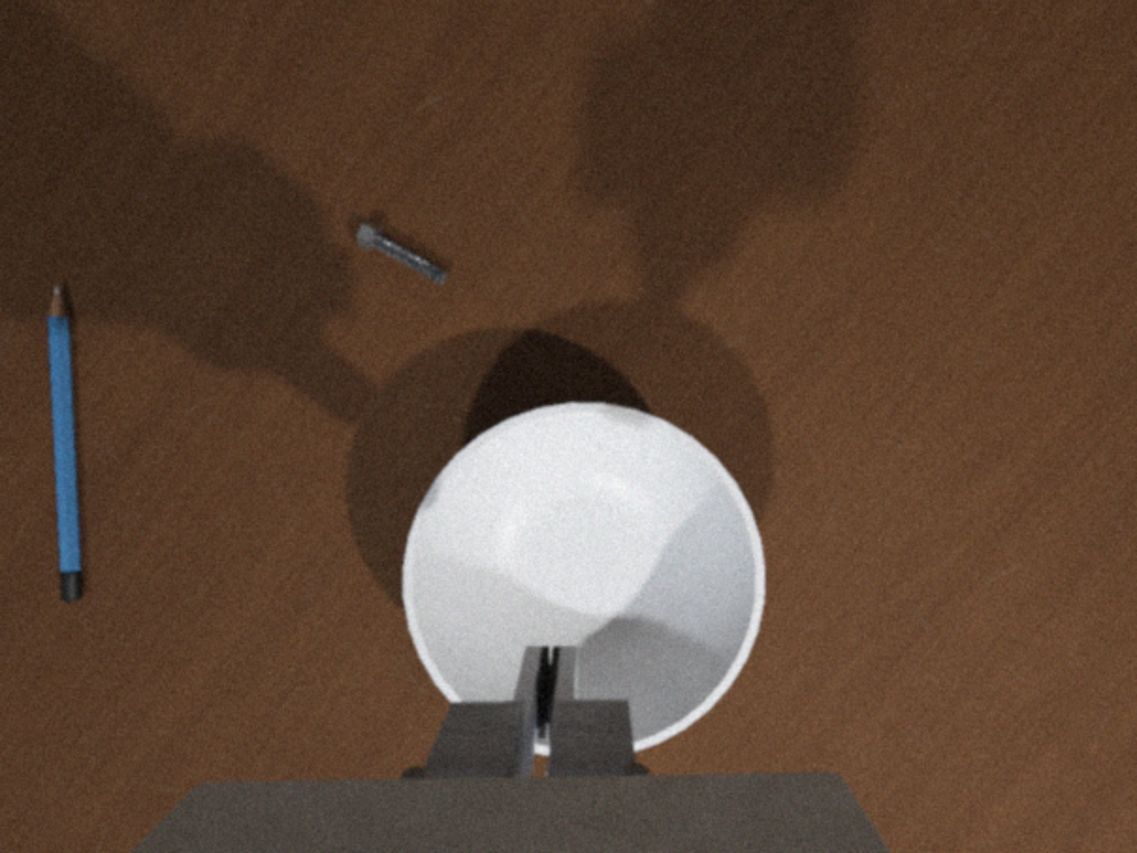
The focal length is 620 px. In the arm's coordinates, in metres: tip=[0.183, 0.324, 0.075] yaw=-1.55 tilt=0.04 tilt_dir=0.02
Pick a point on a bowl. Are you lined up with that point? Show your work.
Bowl: at (588, 565)
Spot straight below the gripper: (566, 569)
Gap right in the image ≈ 0.010 m
Gap up in the image ≈ 0.001 m
Image right, in the arm's axes = (cos(yaw), sin(yaw)) = (cos(-1.55), sin(-1.55)) = (0.021, -1.000)
Image up, in the arm's axes = (-sin(yaw), cos(yaw)) = (1.000, 0.021)
Move = gap right * image right + gap up * image up = 0.010 * (0.021, -1.000) + 0.001 * (1.000, 0.021) = (0.001, -0.010) m
Target = tip + move = (0.183, 0.324) + (0.001, -0.010) = (0.184, 0.314) m
Length of the move = sqrt(0.001^2 + (-0.010)^2) = 0.010 m
Lined up (within 0.02 m)? 0.010 < 0.02, so yes
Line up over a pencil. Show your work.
Pencil: at (64, 450)
Spot straight below the gripper: (566, 569)
Gap right in the image ≈ -0.205 m
Gap up in the image ≈ 0.052 m
Image right, in the arm's axes = (cos(yaw), sin(yaw)) = (cos(-1.55), sin(-1.55)) = (0.021, -1.000)
Image up, in the arm's axes = (-sin(yaw), cos(yaw)) = (1.000, 0.021)
Move = gap right * image right + gap up * image up = -0.205 * (0.021, -1.000) + 0.052 * (1.000, 0.021) = (0.048, 0.206) m
Target = tip + move = (0.183, 0.324) + (0.048, 0.206) = (0.231, 0.530) m
Length of the move = sqrt(0.048^2 + 0.206^2) = 0.212 m
Lined up before moving (within 0.02 m)? 0.212 >= 0.02, so no
